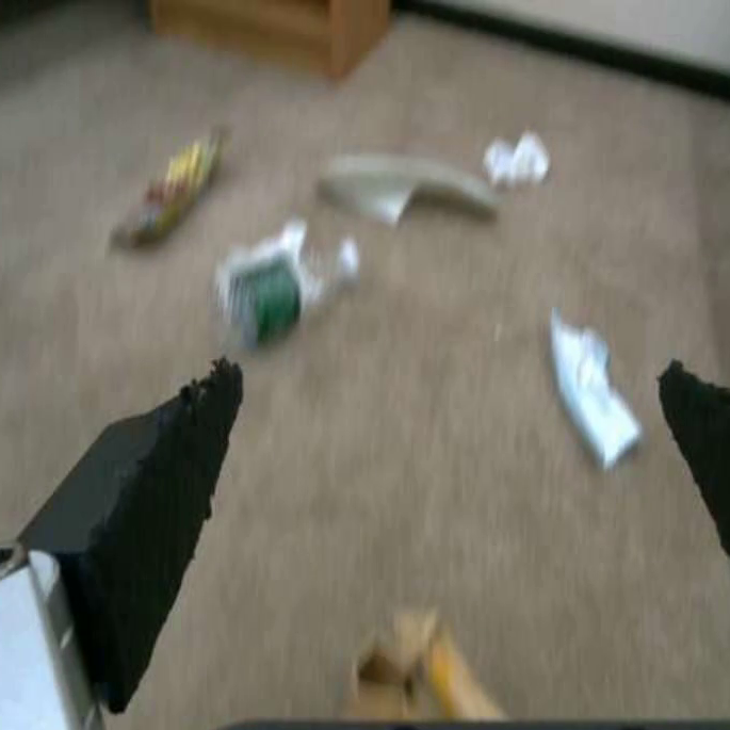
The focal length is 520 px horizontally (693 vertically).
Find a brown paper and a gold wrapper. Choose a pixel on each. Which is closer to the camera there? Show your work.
Brown paper: at (422, 666), depth: about 32.4 cm
Gold wrapper: at (171, 187), depth: about 69.1 cm
Comparison: 32.4 < 69.1
Closer to the camera: brown paper
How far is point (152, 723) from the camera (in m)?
0.355
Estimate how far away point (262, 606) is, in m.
0.407
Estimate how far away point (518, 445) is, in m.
0.521
